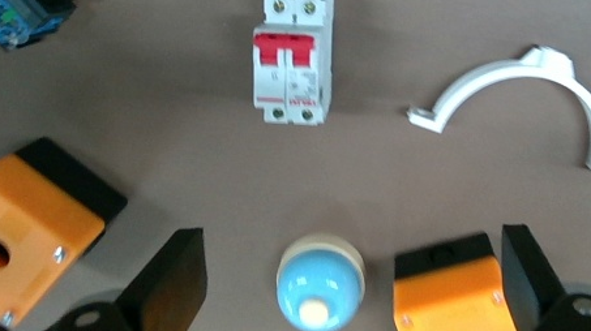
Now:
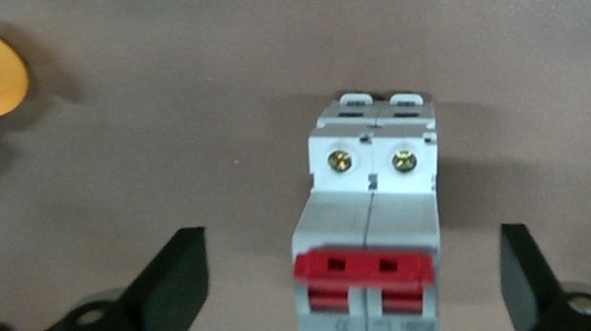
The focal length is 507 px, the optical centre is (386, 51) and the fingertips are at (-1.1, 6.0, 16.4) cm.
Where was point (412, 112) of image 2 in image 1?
out of view
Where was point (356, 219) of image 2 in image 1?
[284, 28]
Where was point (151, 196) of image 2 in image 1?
[174, 42]
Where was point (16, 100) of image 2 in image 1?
out of view
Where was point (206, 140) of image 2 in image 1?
[208, 10]
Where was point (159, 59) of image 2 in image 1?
out of view
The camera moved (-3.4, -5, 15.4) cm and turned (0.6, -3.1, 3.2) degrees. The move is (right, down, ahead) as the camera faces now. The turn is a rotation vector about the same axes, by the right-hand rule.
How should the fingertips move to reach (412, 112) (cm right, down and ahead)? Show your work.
Match in image 1: out of view, so can't triangulate
Depth ~ 15.9 cm
Right of the camera = (x - centre x) * depth / focal length = (412 - 386) * 15.9 / 507 = 0.8 cm
Down from the camera = (y - centre y) * depth / focal length = (112 - 51) * 15.9 / 507 = 1.9 cm
From the fingertips = (right, down, depth) - fingertips = (0.8, 1.9, 15.9) - (-1.1, 6.0, 16.4) = (1.9, -4.1, -0.5) cm
If I closed now, would that point be between the fingertips? no
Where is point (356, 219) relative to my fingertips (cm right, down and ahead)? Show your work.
Match in image 1: (284, 28)
Lens distortion: small
Corrected for the turn = (284, 28) rotated by (-0.6, 3.1, -3.2) degrees = (311, 38)
Parallax in y = 38 - 219 = -181 px
Pixels from centre = 38 - 51 = -13 px
Depth = (focal length * move down - pixels from centre * move ahead) / parallax = (507 * (-5) - (-13) * 15.4) / (-181) = (-2535 - (-200.2)) / (-181) = -2334.8 / (-181) = 12.9 cm
Right of the camera = (x - centre x) * depth / focal length = (356 - 386) * 12.9 / 507 = -0.8 cm
Down from the camera = (y - centre y) * depth / focal length = (219 - 51) * 12.9 / 507 = 4.3 cm
From the fingertips = (right, down, depth) - fingertips = (-0.8, 4.3, 12.9) - (-1.1, 6.0, 16.4) = (0.3, -1.7, -3.5) cm
If I closed now, would that point be between the fingertips? no
